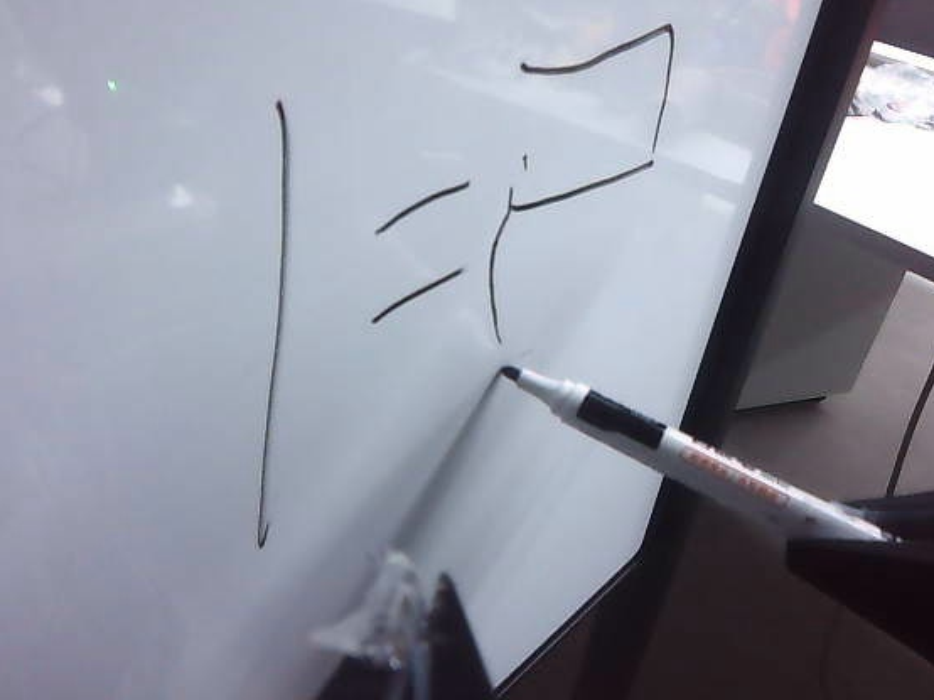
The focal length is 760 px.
In photo terms, if a rope tied to the whiteboard at <214, 93> is pulled rightwards, does the whiteboard at <214, 93> move away from the centre or toward the centre?
Toward the centre
If you covered the half of the photo that doesn't show the part of the whiteboard at <214, 93>, which half would stay visible, left or right?
Left
